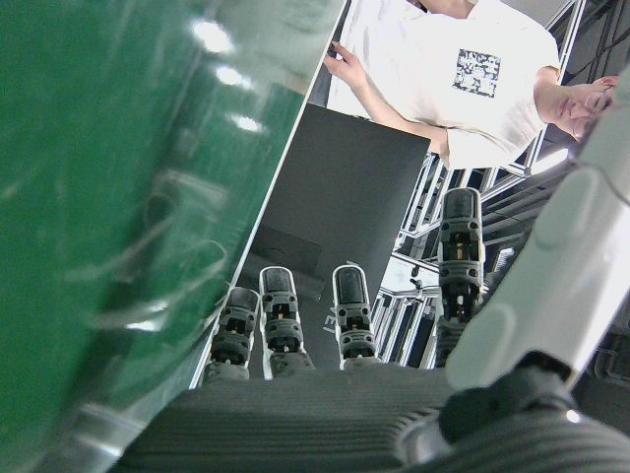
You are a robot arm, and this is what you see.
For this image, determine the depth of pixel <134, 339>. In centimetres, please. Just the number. 11.5
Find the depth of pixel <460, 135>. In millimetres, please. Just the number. 1148
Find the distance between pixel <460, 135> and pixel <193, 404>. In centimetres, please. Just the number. 116.9
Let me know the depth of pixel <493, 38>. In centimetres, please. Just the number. 110.7
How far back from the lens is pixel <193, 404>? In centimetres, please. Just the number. 8.4
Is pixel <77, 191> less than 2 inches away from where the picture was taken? no
